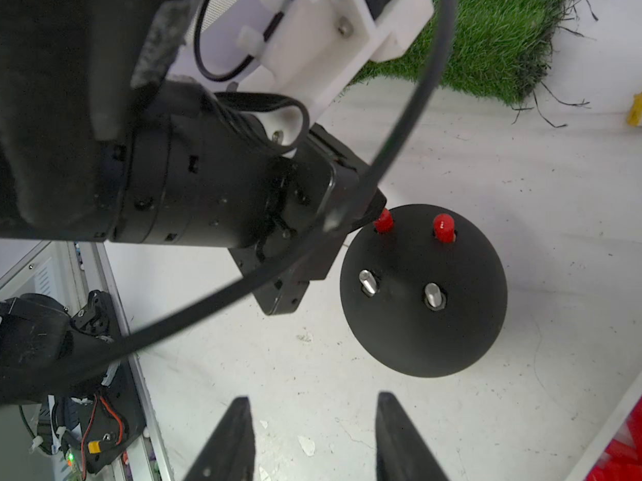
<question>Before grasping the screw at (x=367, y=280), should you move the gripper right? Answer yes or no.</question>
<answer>yes</answer>
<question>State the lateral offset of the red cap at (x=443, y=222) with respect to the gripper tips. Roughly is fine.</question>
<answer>80 mm right</answer>
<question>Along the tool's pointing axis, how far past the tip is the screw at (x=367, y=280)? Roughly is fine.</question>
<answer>119 mm</answer>
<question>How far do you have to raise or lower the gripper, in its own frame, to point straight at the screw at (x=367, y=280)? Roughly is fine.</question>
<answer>46 mm down</answer>
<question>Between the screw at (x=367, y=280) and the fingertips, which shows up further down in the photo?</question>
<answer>the fingertips</answer>
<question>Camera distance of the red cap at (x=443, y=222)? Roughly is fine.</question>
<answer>211 mm</answer>
